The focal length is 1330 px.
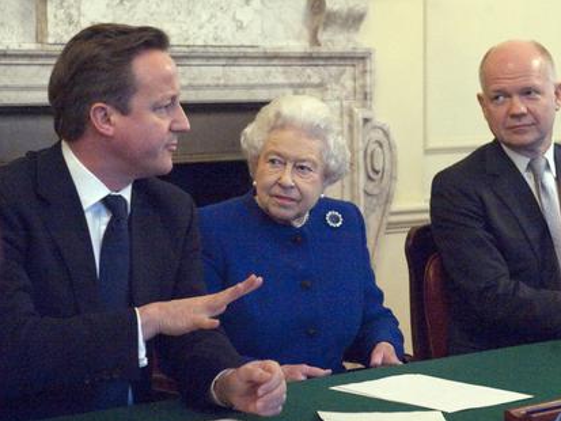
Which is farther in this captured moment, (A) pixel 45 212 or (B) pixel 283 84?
(B) pixel 283 84

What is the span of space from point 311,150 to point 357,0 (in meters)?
2.07

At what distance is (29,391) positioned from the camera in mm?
2693

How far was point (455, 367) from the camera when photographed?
300 centimetres

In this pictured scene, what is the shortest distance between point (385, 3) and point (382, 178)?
77 cm

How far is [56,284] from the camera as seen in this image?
2843 mm

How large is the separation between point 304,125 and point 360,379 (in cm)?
109

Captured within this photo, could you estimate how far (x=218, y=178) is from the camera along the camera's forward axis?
5659mm

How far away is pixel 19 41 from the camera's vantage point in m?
4.87

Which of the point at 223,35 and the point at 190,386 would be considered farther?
the point at 223,35

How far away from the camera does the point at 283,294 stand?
3.61 metres

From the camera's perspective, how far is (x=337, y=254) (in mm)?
3776

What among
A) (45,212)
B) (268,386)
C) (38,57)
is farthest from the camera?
(38,57)

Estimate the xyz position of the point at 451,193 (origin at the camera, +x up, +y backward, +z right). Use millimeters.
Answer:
(52, -4062, 523)

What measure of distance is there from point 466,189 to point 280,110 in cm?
67

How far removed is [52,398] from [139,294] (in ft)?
1.07

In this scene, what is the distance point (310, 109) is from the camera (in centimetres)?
377

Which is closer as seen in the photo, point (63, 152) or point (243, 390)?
point (243, 390)

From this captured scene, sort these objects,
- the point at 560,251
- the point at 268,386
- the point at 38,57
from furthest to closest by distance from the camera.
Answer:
the point at 38,57 > the point at 560,251 > the point at 268,386

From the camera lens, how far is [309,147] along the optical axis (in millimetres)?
3748

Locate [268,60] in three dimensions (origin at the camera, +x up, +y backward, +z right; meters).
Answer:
(0.62, -5.48, -0.05)

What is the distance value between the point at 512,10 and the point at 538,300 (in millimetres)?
2785

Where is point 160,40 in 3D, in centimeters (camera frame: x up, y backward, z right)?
(41, -322, -29)
